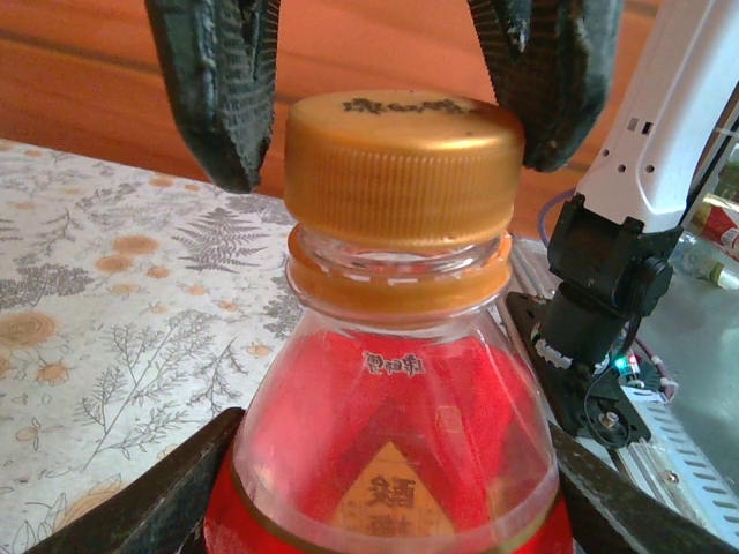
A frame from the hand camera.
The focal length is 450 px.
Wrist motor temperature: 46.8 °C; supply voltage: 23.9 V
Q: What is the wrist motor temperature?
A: 46.8 °C
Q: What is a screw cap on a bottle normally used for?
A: It seals the bottle so that the contents don't spill.
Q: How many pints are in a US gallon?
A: There are 8 pints in a US gallon.
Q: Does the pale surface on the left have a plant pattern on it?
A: Yes, it is printed with plants such as ferns and flowers.
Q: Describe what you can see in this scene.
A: A clear plastic bottle with a gold screw cap and a red label stands close to the camera, with dark gripper fingers around it. Behind it is a pale surface printed with ferns and flowers, next to an orange-brown backdrop. On the right is a white and black robot arm mounted on a metal rail.
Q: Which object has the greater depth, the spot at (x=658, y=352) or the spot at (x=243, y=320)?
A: spot at (x=658, y=352)
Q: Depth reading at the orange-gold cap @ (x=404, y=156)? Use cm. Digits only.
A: 4.4
